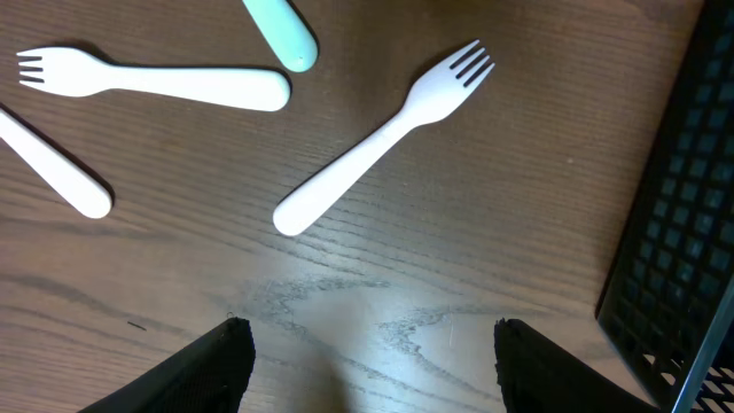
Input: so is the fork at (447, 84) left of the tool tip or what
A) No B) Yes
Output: A
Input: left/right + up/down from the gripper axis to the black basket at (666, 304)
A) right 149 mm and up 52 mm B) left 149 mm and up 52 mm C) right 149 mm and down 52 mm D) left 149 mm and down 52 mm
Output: C
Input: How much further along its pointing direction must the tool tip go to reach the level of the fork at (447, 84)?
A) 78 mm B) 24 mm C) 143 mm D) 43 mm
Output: C
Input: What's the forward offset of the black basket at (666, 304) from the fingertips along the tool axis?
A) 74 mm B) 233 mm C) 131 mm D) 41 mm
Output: A
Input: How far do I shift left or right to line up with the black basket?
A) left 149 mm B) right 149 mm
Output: B
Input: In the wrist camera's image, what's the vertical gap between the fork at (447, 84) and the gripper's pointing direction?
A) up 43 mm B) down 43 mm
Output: A
